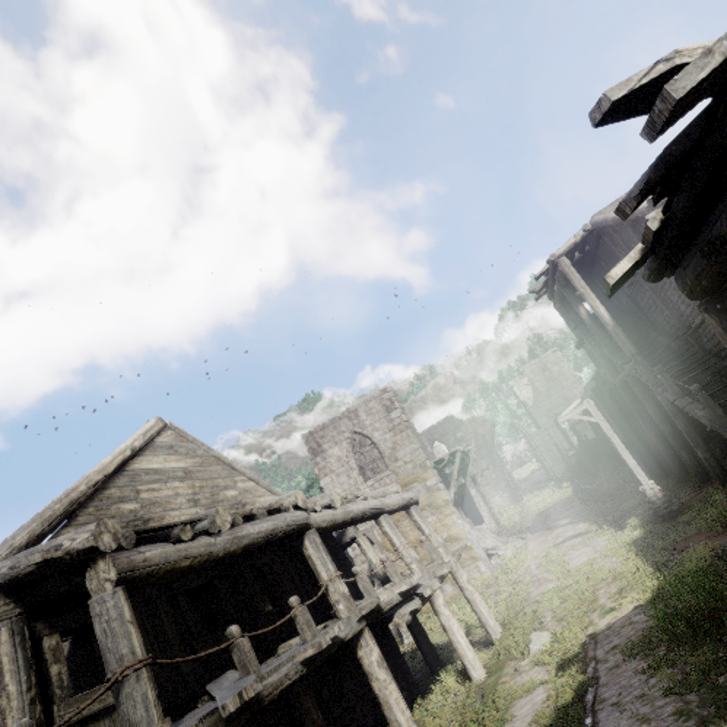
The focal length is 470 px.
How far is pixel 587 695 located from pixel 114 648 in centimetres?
711

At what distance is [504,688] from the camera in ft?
32.3

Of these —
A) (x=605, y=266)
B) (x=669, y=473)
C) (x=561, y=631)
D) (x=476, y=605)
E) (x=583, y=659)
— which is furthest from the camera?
(x=669, y=473)

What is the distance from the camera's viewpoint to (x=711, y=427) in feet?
45.7

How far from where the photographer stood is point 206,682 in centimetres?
895

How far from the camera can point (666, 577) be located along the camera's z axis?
10.5 metres

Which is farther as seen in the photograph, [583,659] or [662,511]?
[662,511]

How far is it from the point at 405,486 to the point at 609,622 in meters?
16.0

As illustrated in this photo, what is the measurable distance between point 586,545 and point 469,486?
2509cm

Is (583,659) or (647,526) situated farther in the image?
(647,526)

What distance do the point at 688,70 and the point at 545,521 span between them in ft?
100

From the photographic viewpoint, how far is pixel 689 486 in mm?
18865

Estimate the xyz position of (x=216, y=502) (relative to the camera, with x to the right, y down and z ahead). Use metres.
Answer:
(-3.69, 3.49, 12.40)

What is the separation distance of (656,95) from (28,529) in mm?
10548

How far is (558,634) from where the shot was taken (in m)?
11.0

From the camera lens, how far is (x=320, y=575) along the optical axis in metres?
9.91

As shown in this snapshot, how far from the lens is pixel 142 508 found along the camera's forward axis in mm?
10622

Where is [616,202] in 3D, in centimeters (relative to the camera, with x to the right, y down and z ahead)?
(1087, -693, 1897)

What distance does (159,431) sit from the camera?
39.9 ft

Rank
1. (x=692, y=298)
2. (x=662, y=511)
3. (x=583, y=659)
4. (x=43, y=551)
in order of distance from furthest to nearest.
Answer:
(x=662, y=511) → (x=583, y=659) → (x=43, y=551) → (x=692, y=298)

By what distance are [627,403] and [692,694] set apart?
65.3ft

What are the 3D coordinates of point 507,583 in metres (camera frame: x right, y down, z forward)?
(6.37, 9.55, 20.99)

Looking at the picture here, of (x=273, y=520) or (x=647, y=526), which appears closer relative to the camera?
(x=273, y=520)
